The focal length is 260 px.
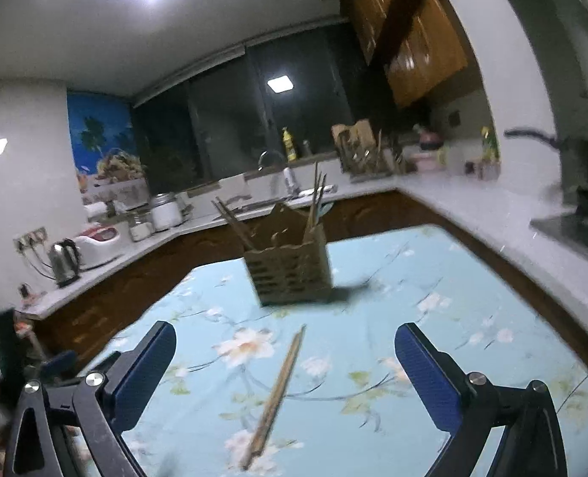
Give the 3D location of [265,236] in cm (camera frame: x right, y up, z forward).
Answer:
(-5.6, 0.5, 52.2)

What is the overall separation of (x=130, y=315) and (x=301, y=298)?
44.31 inches

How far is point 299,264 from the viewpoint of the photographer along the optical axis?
18.10 inches

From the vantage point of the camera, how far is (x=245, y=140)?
213.7 cm

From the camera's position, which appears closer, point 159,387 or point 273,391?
point 273,391

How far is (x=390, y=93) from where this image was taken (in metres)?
1.796

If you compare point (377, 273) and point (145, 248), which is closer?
point (377, 273)

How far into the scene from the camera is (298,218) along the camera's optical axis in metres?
0.500

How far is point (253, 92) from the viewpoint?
6.627ft

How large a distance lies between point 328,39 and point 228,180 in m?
1.524

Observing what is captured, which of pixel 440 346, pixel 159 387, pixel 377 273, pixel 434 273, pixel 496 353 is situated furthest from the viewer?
pixel 377 273

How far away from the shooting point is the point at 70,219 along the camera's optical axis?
4.243 ft

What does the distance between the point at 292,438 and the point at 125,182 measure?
2498 millimetres

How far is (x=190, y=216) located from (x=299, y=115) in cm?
128.7

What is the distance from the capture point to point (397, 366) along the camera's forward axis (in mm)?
269

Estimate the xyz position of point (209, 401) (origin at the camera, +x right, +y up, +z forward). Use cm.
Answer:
(-10.6, -20.8, 27.4)

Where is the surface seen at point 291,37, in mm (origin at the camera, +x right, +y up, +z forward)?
(1, 1771, 1802)

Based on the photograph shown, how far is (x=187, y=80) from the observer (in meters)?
2.055

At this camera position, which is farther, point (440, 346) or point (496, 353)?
point (440, 346)

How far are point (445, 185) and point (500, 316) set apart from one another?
2.794ft

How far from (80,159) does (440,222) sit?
2369mm

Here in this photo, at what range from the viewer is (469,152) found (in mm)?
1280

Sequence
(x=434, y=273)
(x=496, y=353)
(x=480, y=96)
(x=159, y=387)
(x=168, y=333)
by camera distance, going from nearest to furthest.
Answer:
(x=168, y=333)
(x=496, y=353)
(x=159, y=387)
(x=434, y=273)
(x=480, y=96)
